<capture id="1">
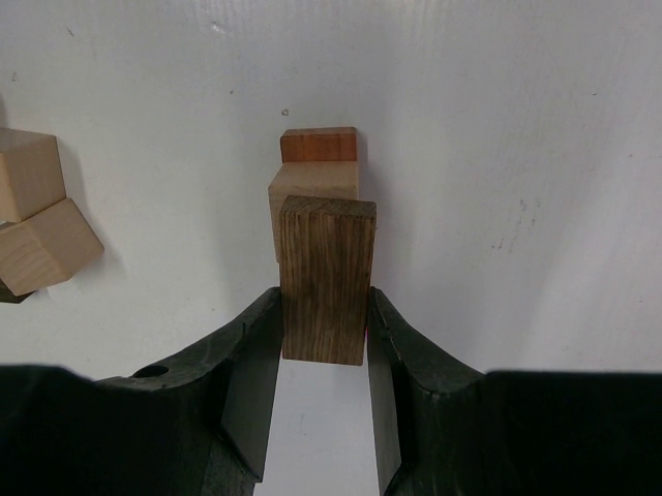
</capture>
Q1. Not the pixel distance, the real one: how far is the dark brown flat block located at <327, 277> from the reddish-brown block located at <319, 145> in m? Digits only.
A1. 0.057

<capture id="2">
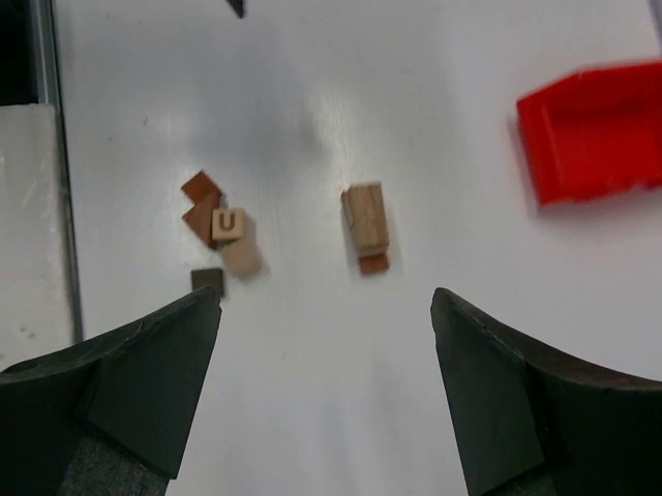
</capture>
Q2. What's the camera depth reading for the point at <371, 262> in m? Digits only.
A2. 0.415

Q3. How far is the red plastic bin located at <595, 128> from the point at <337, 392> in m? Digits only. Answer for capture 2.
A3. 0.412

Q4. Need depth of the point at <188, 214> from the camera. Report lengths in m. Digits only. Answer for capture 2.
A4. 0.397

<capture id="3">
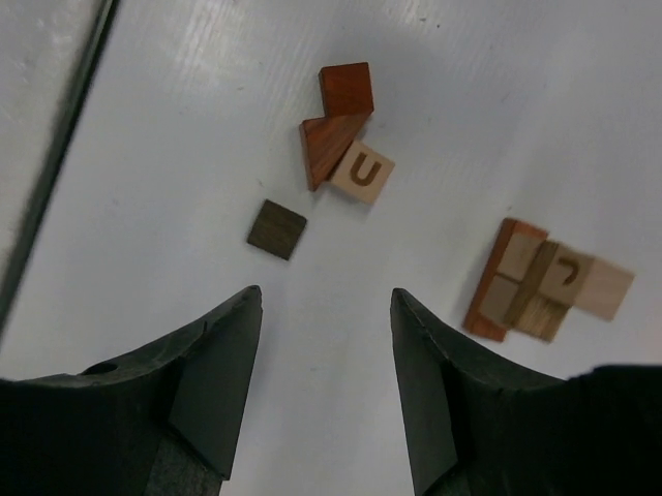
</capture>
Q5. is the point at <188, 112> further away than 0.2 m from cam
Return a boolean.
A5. True

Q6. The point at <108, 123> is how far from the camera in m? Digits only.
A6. 0.239

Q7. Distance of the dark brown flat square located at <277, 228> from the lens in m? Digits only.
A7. 0.255

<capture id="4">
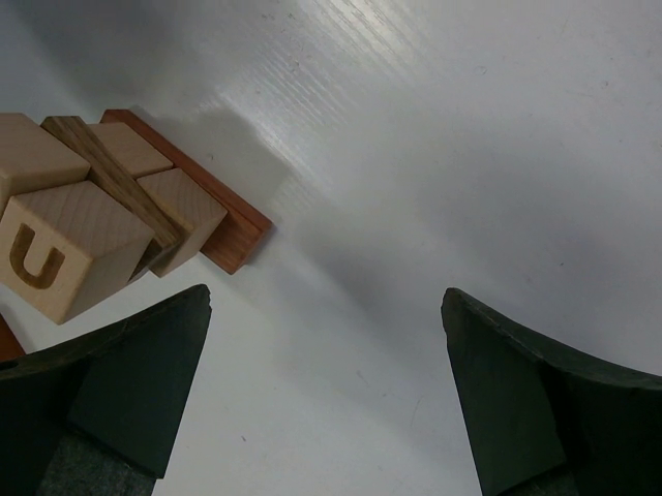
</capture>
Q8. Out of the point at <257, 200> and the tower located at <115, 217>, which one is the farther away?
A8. point at <257, 200>

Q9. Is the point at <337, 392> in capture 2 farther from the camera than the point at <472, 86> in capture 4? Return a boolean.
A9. True

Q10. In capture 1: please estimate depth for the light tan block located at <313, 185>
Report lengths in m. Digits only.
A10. 0.135

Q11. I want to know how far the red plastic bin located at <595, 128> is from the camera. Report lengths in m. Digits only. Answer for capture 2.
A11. 0.461

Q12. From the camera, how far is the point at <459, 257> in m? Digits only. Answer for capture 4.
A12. 0.182

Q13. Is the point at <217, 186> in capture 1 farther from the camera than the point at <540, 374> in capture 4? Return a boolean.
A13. True

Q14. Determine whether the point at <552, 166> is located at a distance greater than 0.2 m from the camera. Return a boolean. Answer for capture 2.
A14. True

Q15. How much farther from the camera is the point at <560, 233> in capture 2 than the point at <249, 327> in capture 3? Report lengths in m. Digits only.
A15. 0.317

